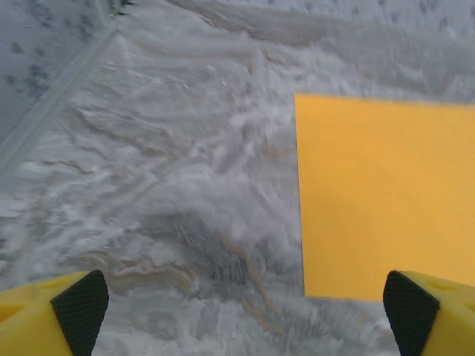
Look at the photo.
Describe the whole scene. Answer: A flat orange-yellow square lies on a grey marbled surface with brownish veins. Two yellow gripper fingers with dark tips reach in from the bottom corners. A speckled grey area borders the surface at the upper left and along the top.
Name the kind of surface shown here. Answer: Grey marbled surface with brown veins
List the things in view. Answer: Orange-yellow square, two gripper fingers, marbled surface
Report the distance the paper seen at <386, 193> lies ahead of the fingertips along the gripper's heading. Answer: The along-axis distance from the fingertips to the paper seen at <386, 193> works out to 13.2 centimetres.
